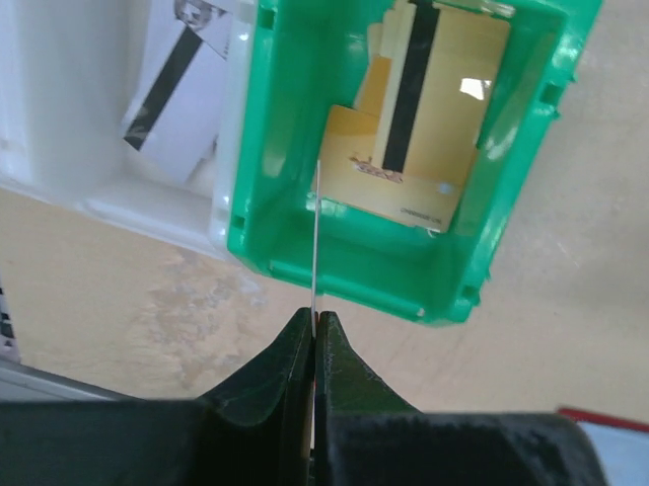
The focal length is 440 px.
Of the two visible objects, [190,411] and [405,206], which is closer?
[190,411]

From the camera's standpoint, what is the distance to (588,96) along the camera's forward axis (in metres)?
0.220

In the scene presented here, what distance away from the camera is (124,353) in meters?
0.388

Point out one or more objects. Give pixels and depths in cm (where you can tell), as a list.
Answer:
- green bin (351, 278): 25.3 cm
- thin credit card (315, 243)
- striped card (168, 91): 26.4 cm

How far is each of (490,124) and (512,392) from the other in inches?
7.57

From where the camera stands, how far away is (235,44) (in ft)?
0.584

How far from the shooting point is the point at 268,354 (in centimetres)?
10.1

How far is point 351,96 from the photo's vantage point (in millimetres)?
245

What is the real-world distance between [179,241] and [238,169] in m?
0.095

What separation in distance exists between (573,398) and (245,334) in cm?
24.2

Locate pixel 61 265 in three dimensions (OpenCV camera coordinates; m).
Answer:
(-0.217, 0.019, 0.365)

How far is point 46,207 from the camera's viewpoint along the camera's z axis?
344 mm

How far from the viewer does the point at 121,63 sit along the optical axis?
0.266 metres

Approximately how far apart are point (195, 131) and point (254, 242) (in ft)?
0.303

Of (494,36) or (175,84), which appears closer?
(494,36)

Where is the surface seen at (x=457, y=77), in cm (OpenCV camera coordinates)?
(7.0, -8.6, 22.4)

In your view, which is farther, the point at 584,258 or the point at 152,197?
the point at 152,197

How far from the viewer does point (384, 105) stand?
238 millimetres
